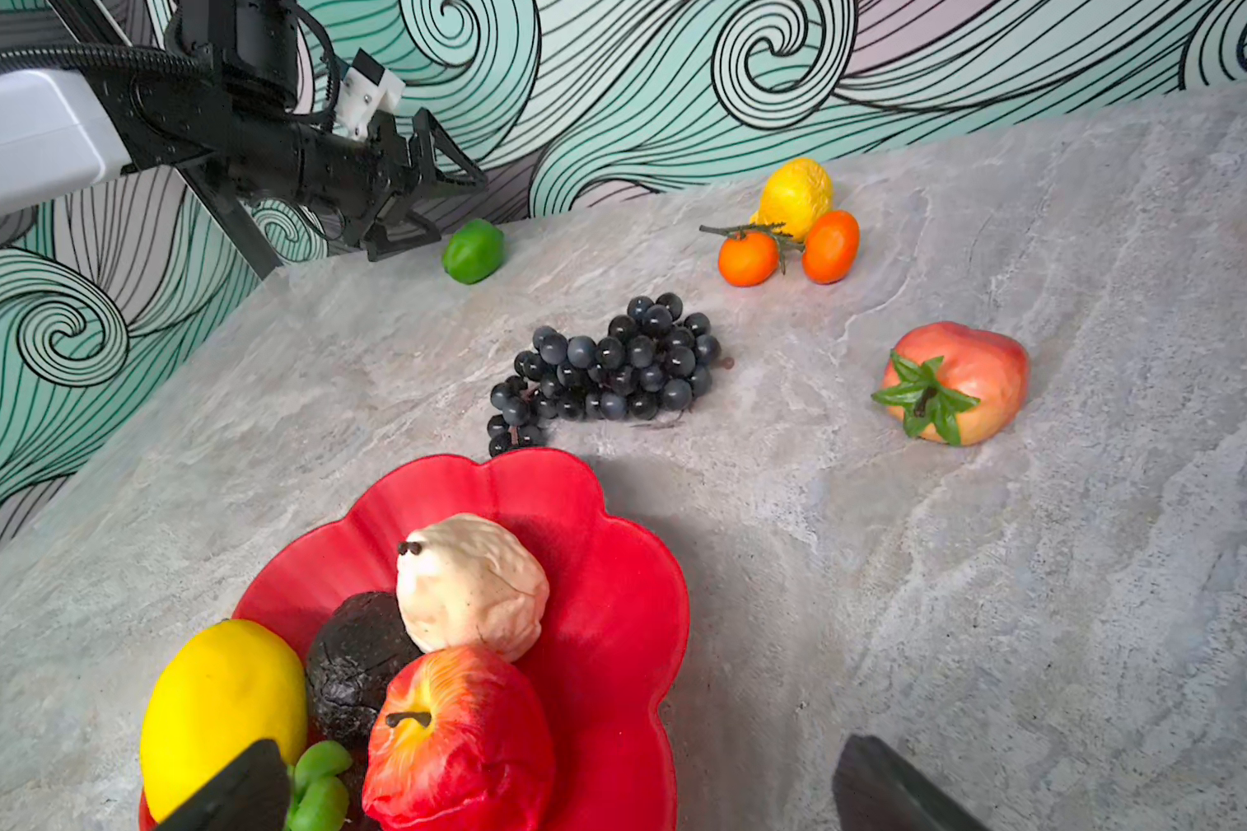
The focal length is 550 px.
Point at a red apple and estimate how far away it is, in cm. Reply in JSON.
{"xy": [458, 786], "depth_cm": 19.0}
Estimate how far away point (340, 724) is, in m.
0.241
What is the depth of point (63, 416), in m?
0.633
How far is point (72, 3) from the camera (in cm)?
61.8
